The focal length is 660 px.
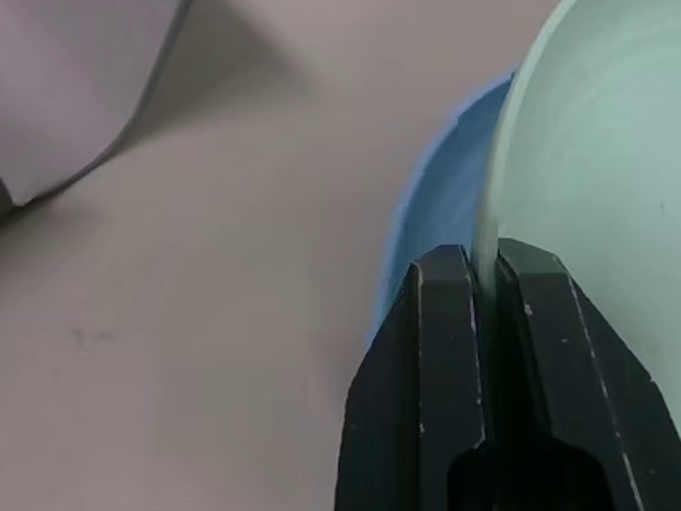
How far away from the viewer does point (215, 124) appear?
0.16 metres

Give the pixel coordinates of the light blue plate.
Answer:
(438, 217)

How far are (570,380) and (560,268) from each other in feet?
0.06

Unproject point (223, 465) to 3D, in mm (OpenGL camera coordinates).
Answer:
(-24, -44, -144)

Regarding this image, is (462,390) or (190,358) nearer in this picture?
(462,390)

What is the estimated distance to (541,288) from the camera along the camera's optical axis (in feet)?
0.25

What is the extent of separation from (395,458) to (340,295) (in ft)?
0.32

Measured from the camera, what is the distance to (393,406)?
0.07 meters

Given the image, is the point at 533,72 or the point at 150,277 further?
the point at 150,277

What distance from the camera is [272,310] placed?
154mm

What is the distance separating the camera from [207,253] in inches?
6.11

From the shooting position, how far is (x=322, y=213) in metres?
0.16

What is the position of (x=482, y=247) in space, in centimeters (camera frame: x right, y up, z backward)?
(1.9, 0.1, -8.9)

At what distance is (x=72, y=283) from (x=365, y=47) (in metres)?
0.10

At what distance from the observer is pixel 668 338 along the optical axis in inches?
4.90

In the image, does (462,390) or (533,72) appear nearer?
(462,390)

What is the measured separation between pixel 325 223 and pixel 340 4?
0.224 ft

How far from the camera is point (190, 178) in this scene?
15.9cm
